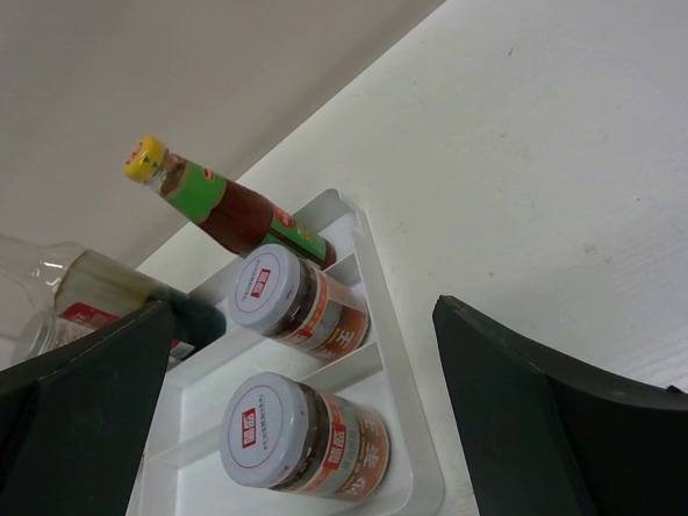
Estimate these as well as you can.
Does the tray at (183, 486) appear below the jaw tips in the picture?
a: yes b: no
a
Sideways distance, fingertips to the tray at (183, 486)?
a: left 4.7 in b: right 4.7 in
a
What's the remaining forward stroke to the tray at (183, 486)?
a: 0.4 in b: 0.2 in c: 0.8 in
c
